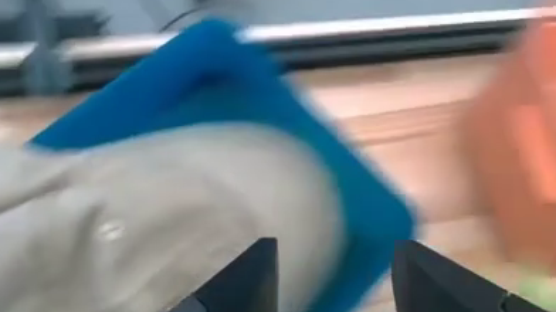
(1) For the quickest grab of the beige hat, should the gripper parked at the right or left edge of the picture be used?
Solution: Left.
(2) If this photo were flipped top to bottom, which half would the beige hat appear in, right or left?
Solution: Left.
